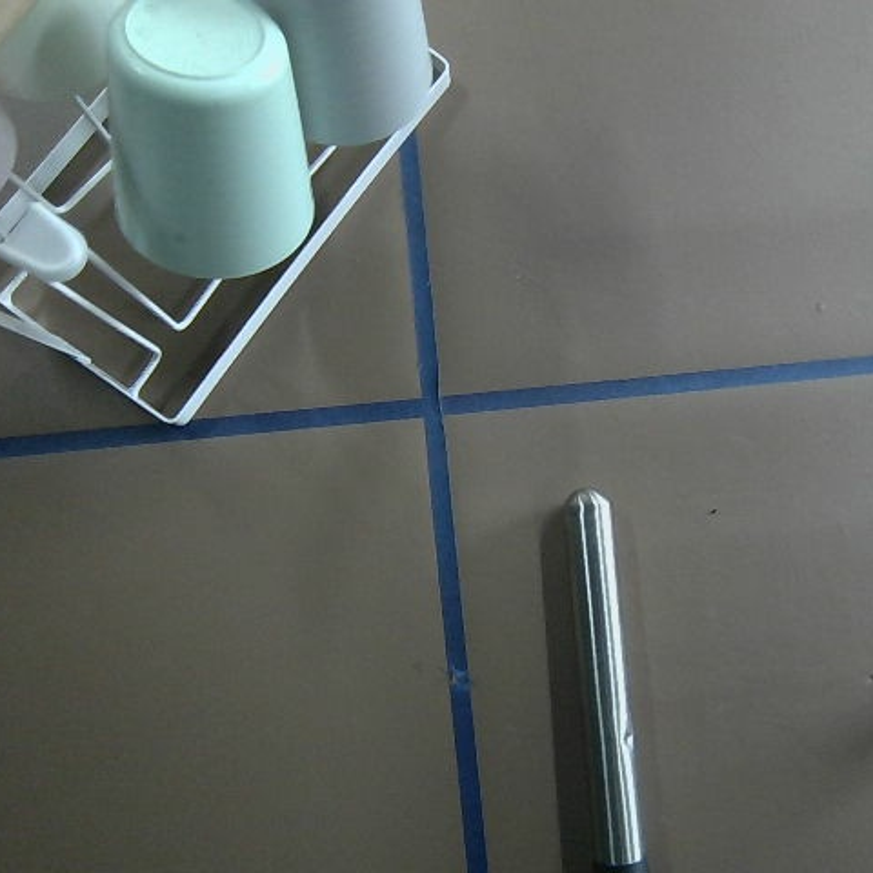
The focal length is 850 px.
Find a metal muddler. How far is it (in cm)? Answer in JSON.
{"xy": [617, 832], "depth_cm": 39.1}
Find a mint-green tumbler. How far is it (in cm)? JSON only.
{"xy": [213, 195], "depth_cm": 30.1}
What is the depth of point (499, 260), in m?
0.43
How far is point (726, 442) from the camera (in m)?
0.43
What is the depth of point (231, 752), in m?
0.40
